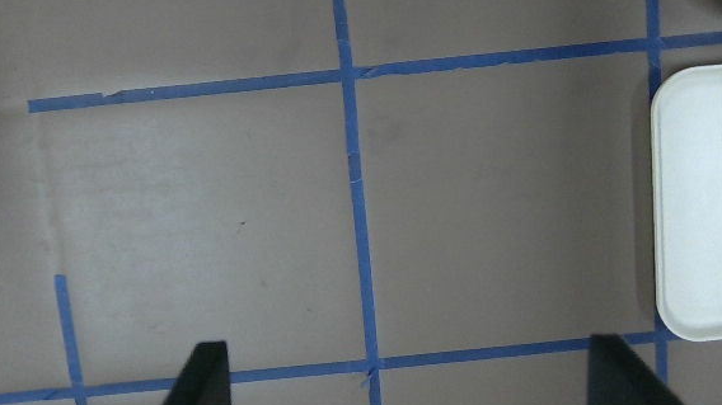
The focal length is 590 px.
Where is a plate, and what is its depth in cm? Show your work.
Location: (709, 265)
Endpoints: (708, 66), (708, 339)
Size in the image = 339 - 66 = 273 px
True size: about 22.1 cm
Depth = focal length * true size / size in the image = 590 * 22.1 / 273 = 47.8 cm
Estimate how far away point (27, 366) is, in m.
0.484
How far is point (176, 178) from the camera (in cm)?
46.4
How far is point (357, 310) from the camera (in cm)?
47.9
